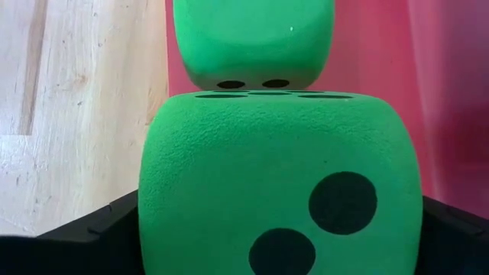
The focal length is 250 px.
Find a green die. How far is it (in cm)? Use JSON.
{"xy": [279, 183], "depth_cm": 6.2}
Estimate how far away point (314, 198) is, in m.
0.063
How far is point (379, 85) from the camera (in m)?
0.190
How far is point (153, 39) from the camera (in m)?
0.194
